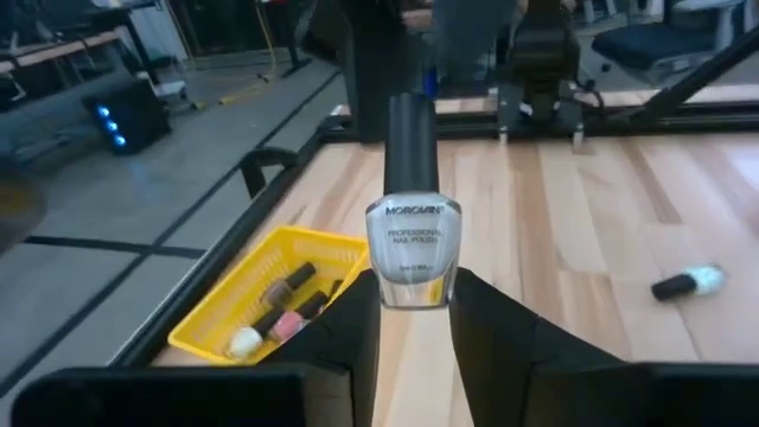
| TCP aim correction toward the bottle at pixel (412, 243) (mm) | left: 2; up: 16 |
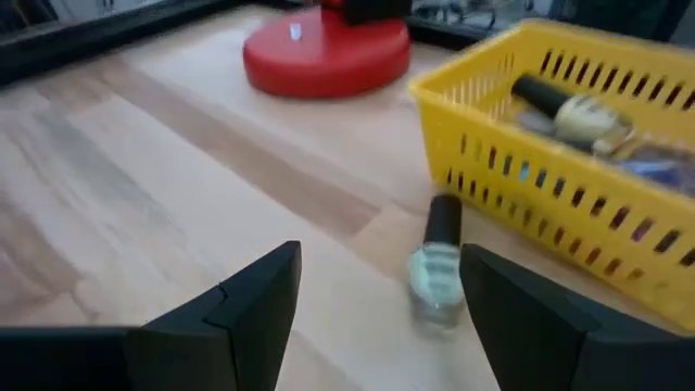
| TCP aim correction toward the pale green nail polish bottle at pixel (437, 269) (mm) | right: 25; down: 21 |
